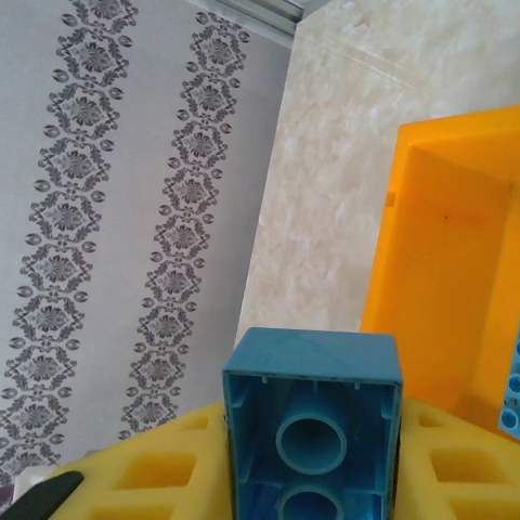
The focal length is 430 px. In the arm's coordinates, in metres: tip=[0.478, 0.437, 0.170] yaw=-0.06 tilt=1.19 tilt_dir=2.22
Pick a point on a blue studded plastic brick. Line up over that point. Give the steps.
Blue studded plastic brick: at (313, 417)
Going straight down, the gripper lands at: (313, 425)
Gap right in the picture ≈ 0.016 m
Gap up in the picture ≈ 0.002 m
Picture right, in the arm's axes = (cos(yaw), sin(yaw)) = (cos(-0.06), sin(-0.06)) = (0.998, -0.060)
Picture up, in the arm's axes = (-sin(yaw), cos(yaw)) = (0.060, 0.998)
Move = gap right × picture right + gap up × picture up = 0.016 × (0.998, -0.060) + 0.002 × (0.060, 0.998) = (0.016, 0.001) m
Goal = tip + move = (0.478, 0.437) + (0.016, 0.001) = (0.494, 0.438) m
Length of the move = √(0.016² + 0.001²) = 0.016 m
Already lined up (within 0.02 m)? 0.016 < 0.02, so yes
